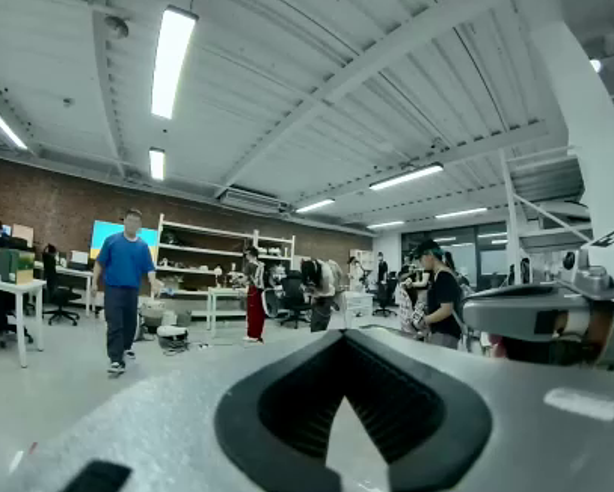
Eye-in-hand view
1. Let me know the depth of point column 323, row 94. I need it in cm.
About 181.5 cm
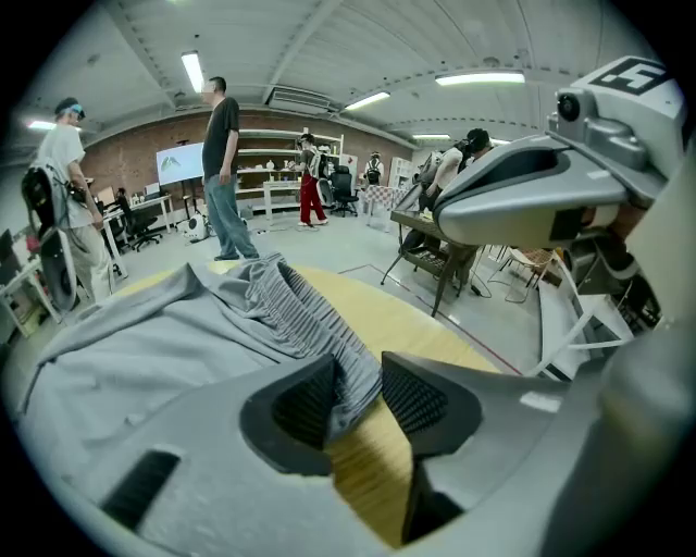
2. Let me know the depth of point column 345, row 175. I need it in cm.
About 378.3 cm
